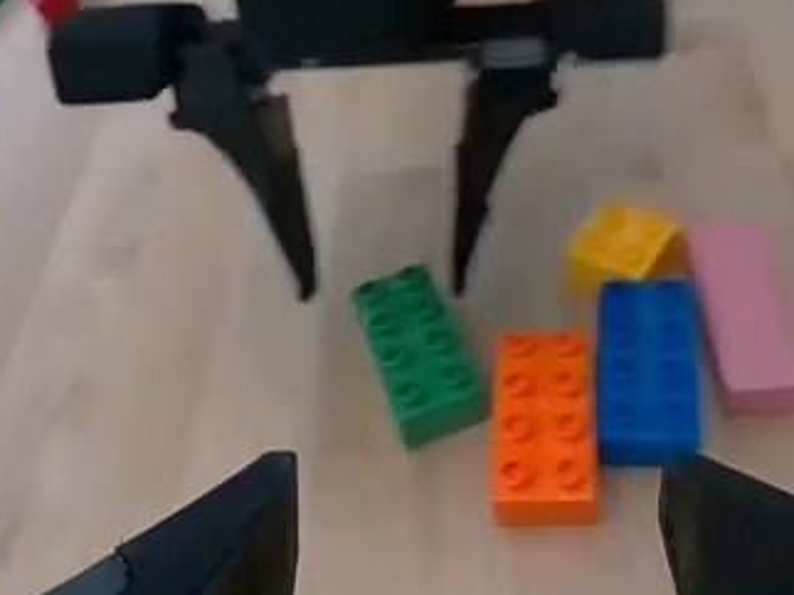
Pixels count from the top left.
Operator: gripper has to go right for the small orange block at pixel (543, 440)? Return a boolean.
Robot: True
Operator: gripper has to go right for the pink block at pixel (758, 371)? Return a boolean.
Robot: True
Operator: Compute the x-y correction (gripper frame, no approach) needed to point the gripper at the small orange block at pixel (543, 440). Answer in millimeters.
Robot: 33 millimeters right / 53 millimeters down
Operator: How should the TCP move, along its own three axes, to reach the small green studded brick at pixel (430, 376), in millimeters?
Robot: 2 millimeters left / 42 millimeters down / 160 millimeters forward
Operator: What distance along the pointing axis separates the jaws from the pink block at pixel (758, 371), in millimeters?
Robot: 145 millimeters
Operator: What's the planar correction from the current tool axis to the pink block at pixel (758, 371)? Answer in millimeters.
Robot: 103 millimeters right / 35 millimeters down
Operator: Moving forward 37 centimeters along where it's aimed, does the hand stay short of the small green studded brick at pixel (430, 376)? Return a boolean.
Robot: False
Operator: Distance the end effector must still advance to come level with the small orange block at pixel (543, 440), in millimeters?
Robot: 132 millimeters
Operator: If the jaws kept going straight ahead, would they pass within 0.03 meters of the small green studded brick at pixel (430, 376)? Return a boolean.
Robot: False
